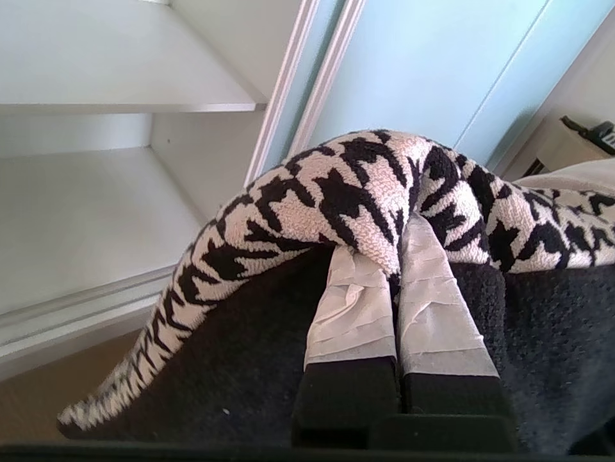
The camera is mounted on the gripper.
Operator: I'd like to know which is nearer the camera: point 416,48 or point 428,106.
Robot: The nearer one is point 416,48.
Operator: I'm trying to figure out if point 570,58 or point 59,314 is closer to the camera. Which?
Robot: Point 59,314, by the look of it.
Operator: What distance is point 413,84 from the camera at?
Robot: I'd say 103.2 centimeters.
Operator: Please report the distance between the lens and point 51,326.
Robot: Somewhere near 69.1 centimeters.
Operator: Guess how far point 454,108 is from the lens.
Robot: Roughly 128.5 centimeters.
